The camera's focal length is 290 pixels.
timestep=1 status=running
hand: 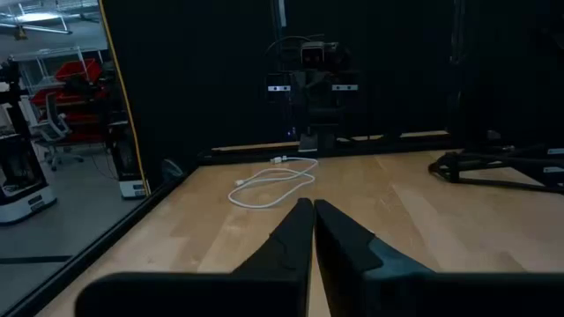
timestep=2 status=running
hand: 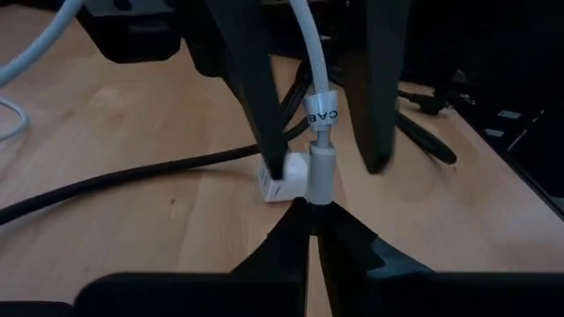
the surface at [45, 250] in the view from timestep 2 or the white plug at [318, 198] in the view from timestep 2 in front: The white plug at [318, 198] in the view from timestep 2.
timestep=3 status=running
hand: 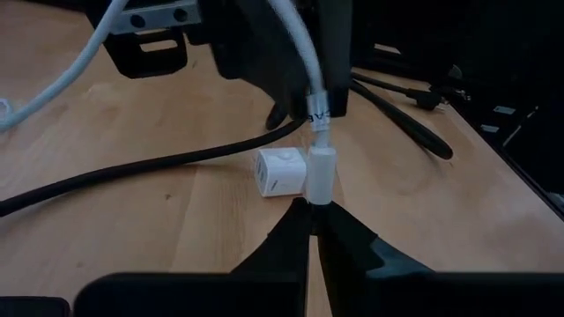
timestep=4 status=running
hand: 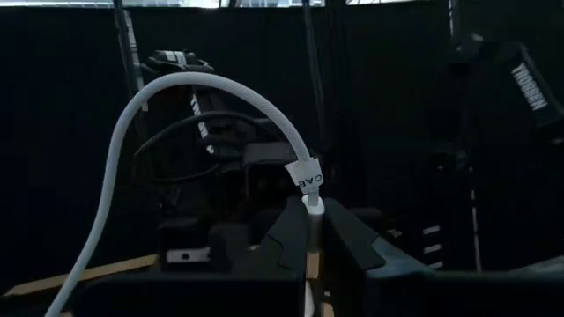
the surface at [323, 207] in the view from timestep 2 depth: 4 in.
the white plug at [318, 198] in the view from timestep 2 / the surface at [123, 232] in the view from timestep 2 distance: 6 in.
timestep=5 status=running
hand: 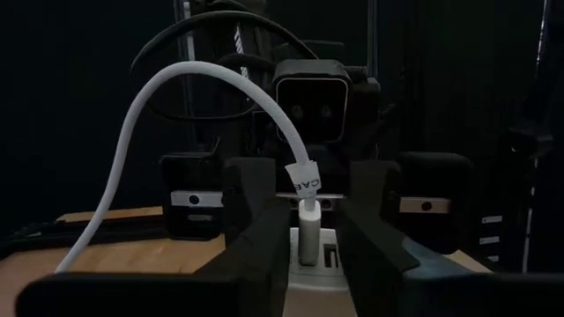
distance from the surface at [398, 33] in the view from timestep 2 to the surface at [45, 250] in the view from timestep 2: 9 in.
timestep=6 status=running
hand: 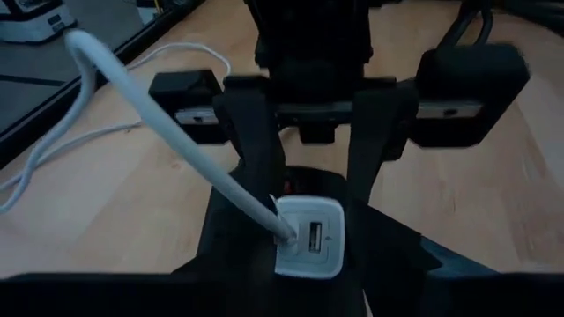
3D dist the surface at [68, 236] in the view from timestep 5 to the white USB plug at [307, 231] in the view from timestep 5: 21 in.
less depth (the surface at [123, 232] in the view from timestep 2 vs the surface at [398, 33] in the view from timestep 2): The surface at [398, 33] in the view from timestep 2.
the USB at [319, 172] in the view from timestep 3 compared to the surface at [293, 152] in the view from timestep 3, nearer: The USB at [319, 172] in the view from timestep 3.
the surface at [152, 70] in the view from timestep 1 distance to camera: 51 in.
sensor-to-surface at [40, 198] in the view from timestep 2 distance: 7 in.
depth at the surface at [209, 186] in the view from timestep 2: 9 in.
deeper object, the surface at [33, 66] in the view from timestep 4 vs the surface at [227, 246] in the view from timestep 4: The surface at [33, 66] in the view from timestep 4.
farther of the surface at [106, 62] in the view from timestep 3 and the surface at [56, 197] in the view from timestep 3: The surface at [106, 62] in the view from timestep 3.
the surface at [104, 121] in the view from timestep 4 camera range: 39 in.
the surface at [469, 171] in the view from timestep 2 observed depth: 14 in.
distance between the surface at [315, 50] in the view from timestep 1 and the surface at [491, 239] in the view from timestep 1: 17 in.
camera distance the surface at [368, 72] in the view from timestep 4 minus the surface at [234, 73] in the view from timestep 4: -21 in.
